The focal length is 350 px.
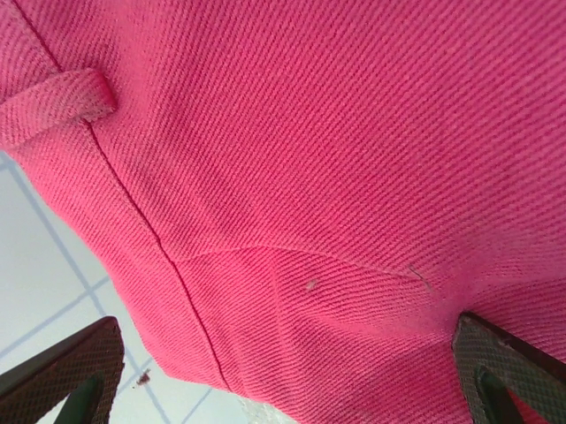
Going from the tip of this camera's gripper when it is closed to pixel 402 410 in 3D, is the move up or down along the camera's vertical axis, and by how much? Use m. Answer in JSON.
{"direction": "down", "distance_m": 0.030}

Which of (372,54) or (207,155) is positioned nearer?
(372,54)

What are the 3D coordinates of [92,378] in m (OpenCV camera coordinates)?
(-0.046, 0.039, 0.082)

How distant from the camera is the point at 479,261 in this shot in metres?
0.08

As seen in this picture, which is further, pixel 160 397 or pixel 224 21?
pixel 160 397

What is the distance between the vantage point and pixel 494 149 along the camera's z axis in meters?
0.07

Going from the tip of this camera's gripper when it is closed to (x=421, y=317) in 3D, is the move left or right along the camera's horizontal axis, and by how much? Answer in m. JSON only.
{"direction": "right", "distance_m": 0.037}

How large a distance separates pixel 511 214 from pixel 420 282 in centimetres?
2.7

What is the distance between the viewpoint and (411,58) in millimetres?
66

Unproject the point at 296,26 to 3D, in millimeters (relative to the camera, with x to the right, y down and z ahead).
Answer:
(3, -40, 73)

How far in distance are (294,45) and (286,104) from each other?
0.53 inches

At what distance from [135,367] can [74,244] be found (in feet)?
0.32

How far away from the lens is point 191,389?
277 millimetres

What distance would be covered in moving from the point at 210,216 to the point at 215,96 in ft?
0.13

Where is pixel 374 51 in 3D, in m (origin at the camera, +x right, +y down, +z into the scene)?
(0.019, -0.033, 0.069)

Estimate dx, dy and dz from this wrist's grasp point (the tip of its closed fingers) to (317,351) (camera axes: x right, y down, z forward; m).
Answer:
(0.011, 0.013, 0.021)

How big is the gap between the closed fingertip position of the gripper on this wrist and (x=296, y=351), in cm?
2.9

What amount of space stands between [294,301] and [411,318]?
1.40 inches

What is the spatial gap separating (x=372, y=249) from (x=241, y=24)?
0.06 metres

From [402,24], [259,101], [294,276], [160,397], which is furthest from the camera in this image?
[160,397]

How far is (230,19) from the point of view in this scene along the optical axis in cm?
7.8

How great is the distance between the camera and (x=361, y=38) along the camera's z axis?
6.9 centimetres

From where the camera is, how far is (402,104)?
71 millimetres

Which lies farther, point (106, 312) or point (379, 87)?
point (106, 312)

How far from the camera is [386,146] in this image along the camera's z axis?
77 millimetres

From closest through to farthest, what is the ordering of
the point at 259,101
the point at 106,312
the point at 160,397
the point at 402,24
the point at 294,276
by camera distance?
1. the point at 402,24
2. the point at 259,101
3. the point at 294,276
4. the point at 106,312
5. the point at 160,397

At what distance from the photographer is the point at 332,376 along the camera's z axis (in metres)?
0.12
